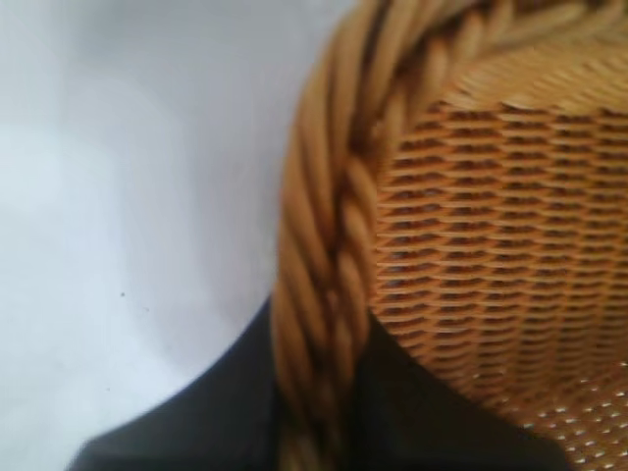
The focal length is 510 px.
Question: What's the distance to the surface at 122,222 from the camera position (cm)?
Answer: 15.4

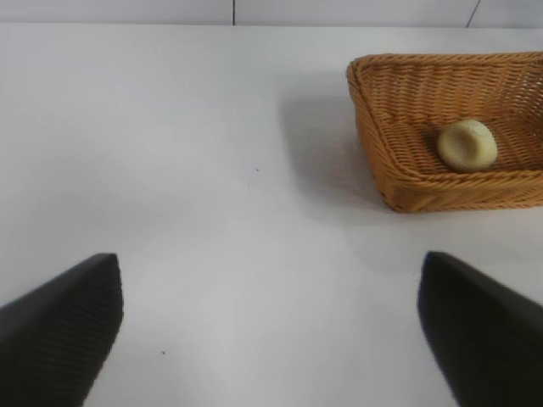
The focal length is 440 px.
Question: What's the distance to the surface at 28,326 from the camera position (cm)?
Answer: 8.1

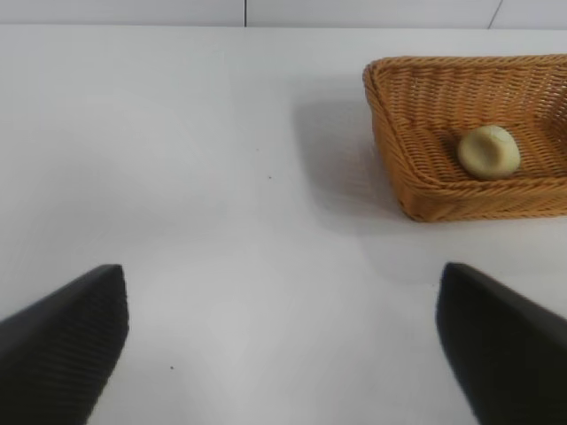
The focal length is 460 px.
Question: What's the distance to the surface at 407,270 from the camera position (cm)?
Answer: 43.2

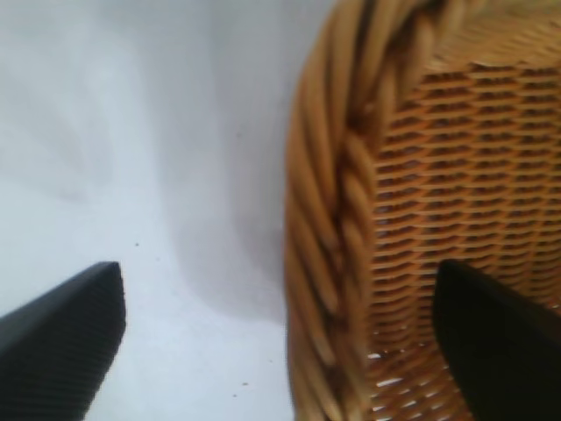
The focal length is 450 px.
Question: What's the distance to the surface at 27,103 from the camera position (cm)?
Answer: 13.9

